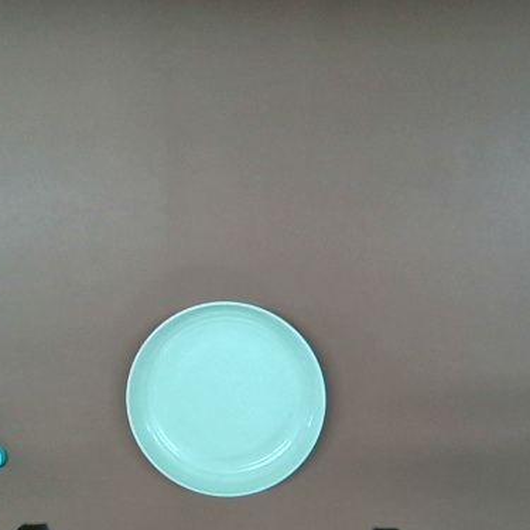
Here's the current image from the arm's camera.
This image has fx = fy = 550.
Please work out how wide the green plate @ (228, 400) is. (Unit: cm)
I'd estimate 19.9 cm.

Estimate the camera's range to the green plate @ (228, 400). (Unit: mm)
Maybe 562 mm.

